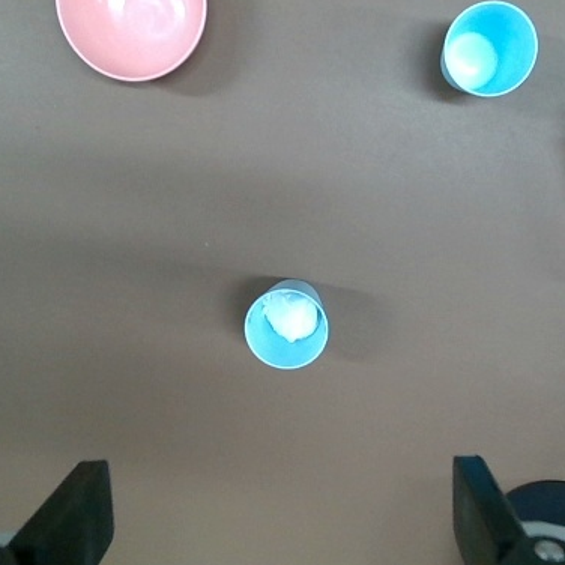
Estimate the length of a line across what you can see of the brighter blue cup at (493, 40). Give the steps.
Real span ≈ 8.5 cm
Edges: (475, 95), (506, 2)
Apparent span = sqrt((506 - 475)^2 + (95 - 2)^2) = 98 px
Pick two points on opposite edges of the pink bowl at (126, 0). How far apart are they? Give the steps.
Real span ≈ 13.1 cm
Edges: (56, 0), (206, 0)
Apparent span = 206 - 56 = 150 px
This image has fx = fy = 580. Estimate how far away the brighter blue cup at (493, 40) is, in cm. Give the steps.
Depth = focal length * real span / apparent span = 580 * 8.5 / 98 = 50.3 cm
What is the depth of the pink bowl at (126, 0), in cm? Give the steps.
Depth = focal length * real span / apparent span = 580 * 13.1 / 150 = 50.7 cm
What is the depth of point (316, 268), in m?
0.600
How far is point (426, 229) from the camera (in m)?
0.587
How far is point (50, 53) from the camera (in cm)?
56.5
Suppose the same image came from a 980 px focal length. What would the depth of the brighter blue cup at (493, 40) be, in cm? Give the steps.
Depth = focal length * real span / apparent span = 980 * 8.5 / 98 = 85.0 cm
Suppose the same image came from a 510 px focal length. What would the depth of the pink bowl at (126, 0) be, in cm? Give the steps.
Depth = focal length * real span / apparent span = 510 * 13.1 / 150 = 44.5 cm
